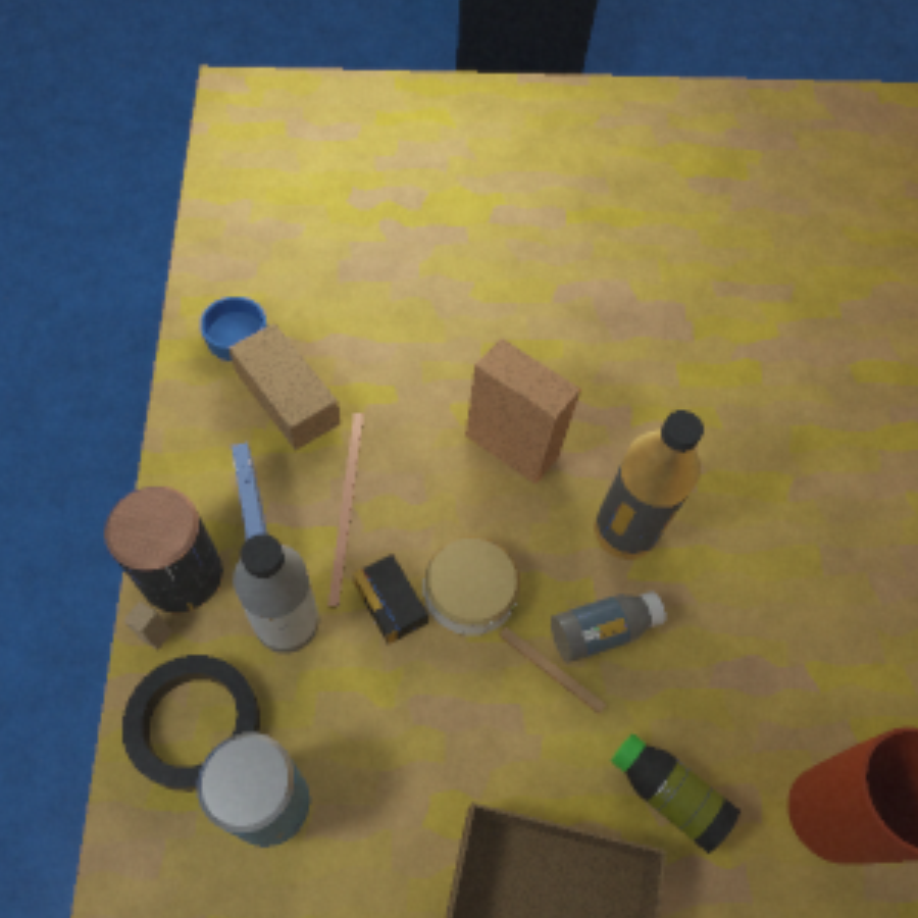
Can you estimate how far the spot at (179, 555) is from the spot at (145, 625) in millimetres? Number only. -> 75
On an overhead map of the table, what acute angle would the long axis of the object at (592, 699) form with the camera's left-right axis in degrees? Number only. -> 39
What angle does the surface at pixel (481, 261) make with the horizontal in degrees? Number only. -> 0
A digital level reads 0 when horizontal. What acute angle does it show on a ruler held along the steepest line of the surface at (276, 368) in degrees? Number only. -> 0
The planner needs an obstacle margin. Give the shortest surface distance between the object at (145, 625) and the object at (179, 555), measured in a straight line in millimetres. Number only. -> 10
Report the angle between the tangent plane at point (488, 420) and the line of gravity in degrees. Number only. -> 0
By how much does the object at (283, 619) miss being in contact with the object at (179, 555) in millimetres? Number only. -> 42
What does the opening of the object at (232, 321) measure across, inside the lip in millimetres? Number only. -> 60
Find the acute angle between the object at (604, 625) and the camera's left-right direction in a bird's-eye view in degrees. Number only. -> 20
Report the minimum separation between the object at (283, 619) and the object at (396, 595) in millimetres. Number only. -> 40
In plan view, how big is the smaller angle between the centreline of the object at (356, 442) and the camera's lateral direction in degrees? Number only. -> 87
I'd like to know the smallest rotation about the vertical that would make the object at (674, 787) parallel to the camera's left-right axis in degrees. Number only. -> 40
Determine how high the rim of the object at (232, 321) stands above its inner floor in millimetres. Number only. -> 20
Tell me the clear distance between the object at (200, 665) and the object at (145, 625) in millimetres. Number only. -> 21
